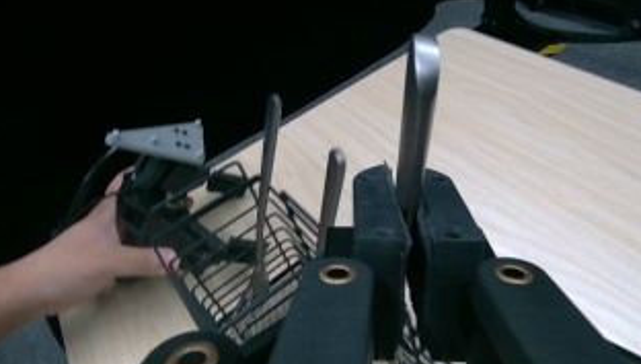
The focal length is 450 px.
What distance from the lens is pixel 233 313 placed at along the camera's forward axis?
0.360 metres

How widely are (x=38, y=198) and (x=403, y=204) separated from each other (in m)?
0.969

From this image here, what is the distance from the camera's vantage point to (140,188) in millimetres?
372

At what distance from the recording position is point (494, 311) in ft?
0.203

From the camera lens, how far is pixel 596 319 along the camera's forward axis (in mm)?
305

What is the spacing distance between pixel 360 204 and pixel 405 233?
0.015 metres

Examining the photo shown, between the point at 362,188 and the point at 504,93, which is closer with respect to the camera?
the point at 362,188

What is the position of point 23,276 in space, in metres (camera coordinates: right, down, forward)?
(-0.226, 0.072, 0.362)

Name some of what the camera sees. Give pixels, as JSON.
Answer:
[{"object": "upright fork", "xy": [418, 112]}]

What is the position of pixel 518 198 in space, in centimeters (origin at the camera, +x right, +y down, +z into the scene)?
(18.2, 1.5, 39.6)

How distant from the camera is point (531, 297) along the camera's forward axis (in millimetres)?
62

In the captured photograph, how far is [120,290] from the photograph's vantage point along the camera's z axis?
17.51 inches

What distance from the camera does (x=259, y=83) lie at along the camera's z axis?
1146mm

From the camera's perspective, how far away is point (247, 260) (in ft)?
1.310

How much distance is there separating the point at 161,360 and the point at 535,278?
0.054 metres

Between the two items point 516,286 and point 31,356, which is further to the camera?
point 31,356

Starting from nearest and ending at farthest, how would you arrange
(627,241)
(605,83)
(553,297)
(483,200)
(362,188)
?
(553,297) → (362,188) → (627,241) → (483,200) → (605,83)

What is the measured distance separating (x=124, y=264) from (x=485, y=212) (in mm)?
309
